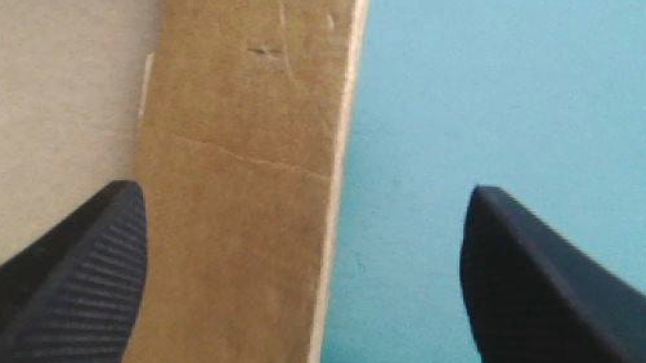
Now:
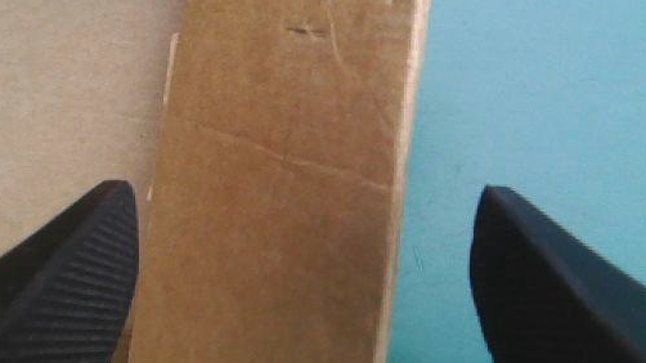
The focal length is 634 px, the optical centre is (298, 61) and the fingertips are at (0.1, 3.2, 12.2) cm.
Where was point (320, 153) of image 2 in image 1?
[274, 153]
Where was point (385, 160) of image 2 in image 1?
[326, 155]
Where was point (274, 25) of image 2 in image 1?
[237, 46]
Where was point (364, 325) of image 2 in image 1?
[307, 289]
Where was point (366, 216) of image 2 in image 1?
[310, 202]
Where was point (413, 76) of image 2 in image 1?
[349, 87]
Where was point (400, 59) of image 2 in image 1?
[339, 74]
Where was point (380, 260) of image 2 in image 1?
[321, 236]
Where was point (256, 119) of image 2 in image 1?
[221, 126]
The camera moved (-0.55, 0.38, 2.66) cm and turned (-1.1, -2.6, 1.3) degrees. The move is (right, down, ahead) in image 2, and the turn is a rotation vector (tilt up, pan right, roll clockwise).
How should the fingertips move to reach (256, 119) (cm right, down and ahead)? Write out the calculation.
In image 1: (221, 126)
Lens distortion: small
With the camera's turn undone = (221, 126) rotated by (1.1, 2.6, -1.3) degrees = (252, 115)
Shift in x = 252 - 256 = -4 px, too small to triangulate
Estimated depth ~ 17.1 cm
Right of the camera = (x - centre x) * depth / focal length = (256 - 298) * 17.1 / 634 = -1.1 cm
Down from the camera = (y - centre y) * depth / focal length = (119 - 61) * 17.1 / 634 = 1.6 cm
Offset = (right, down, depth) - fingertips = (-1.1, 1.6, 17.1) - (0.1, 3.2, 12.2) = (-1.2, -1.6, 4.9) cm
Between the fingers? no
